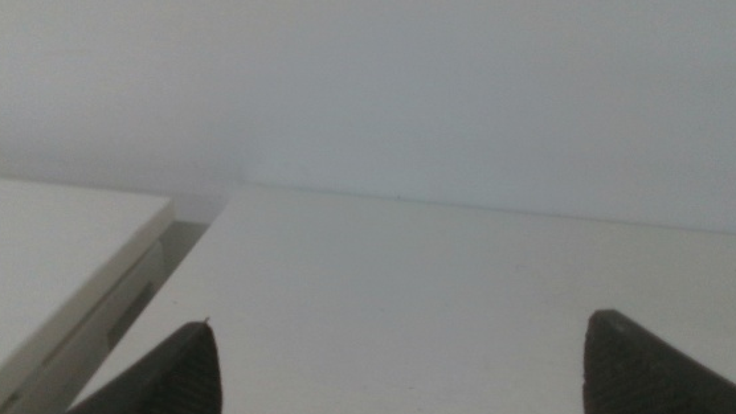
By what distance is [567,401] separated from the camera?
385 millimetres

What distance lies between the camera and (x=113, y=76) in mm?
634

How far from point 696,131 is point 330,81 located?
369mm

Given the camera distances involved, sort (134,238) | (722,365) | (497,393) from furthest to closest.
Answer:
1. (134,238)
2. (722,365)
3. (497,393)

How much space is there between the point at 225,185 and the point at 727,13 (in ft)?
1.731

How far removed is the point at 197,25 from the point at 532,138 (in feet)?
1.158

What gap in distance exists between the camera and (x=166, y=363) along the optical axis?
9.7 cm

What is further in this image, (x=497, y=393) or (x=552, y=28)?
(x=552, y=28)

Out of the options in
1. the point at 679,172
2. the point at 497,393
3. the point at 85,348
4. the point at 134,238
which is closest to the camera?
the point at 497,393

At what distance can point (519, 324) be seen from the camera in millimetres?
457

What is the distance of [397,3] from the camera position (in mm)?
565

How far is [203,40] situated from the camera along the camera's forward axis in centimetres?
60.6

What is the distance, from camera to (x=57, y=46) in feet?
2.054

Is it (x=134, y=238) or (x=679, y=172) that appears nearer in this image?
(x=134, y=238)

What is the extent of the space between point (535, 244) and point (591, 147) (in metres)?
0.120

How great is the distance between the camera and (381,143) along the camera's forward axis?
0.628m

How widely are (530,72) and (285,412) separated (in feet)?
1.285

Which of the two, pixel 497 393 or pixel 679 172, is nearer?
pixel 497 393

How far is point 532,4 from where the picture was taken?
550mm

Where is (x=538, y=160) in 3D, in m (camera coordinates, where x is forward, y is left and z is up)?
(0.617, -0.177, 0.048)

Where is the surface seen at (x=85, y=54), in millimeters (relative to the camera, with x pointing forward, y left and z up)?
(627, 288, 156)

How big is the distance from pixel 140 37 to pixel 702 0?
0.535 m

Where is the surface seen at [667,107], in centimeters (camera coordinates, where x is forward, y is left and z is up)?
(58.0, -29.4, 9.7)
